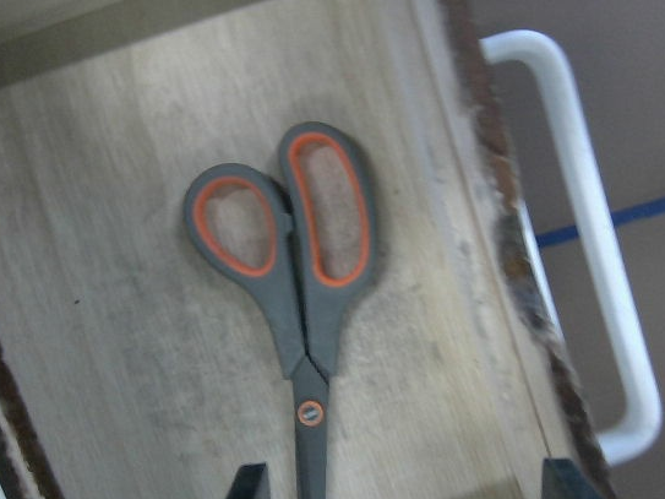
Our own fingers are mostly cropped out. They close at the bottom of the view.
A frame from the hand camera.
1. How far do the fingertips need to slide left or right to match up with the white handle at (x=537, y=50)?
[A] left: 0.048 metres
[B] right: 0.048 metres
[B]
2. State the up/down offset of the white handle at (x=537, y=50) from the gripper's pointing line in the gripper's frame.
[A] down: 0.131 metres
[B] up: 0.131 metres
[B]
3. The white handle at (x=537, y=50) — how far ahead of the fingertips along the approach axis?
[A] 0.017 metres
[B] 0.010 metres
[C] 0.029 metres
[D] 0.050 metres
[D]
